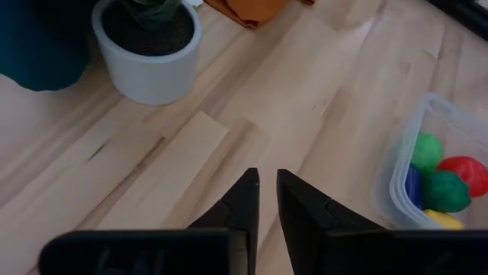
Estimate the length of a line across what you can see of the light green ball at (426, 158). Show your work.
True size ≈ 4.9 cm
Edges: (423, 174), (433, 135)
Size in pixels = √((433 - 423)² + (174 - 135)²) = 40 px
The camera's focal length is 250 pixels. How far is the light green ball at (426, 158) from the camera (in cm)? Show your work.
Distance from the camera = focal length × true size / size in pixels = 250 × 4.9 / 40 = 30.6 cm
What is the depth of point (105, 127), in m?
0.25
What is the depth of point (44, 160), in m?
0.22
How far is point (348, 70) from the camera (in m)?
0.38
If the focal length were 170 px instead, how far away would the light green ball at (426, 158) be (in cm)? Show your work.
Distance from the camera = focal length × true size / size in pixels = 170 × 4.9 / 40 = 20.8 cm
